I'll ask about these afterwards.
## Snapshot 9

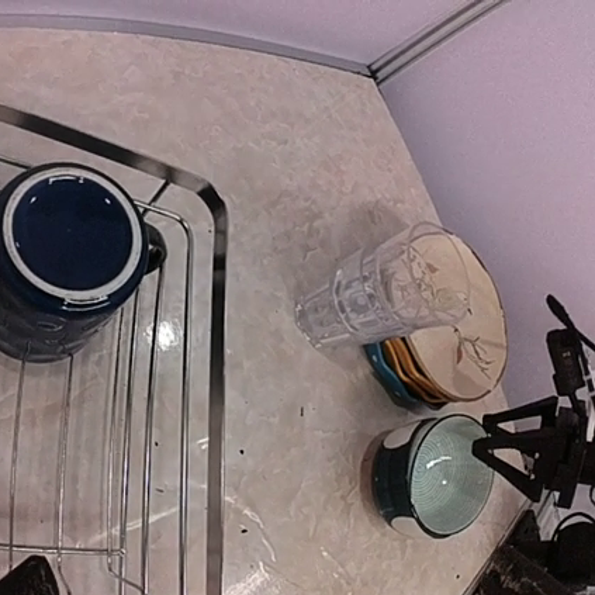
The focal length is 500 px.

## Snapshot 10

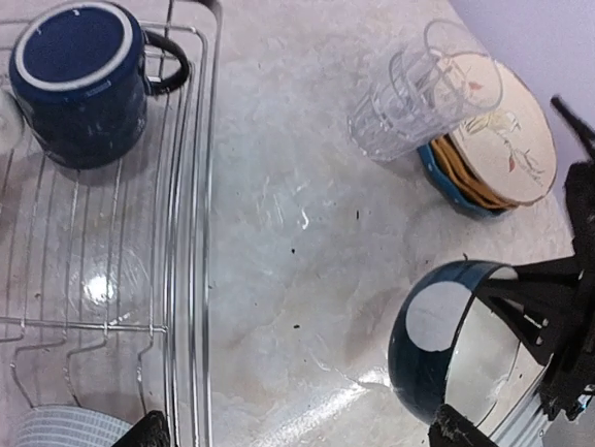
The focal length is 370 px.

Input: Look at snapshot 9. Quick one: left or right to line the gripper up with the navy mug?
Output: left
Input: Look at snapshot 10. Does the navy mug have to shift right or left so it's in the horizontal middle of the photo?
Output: right
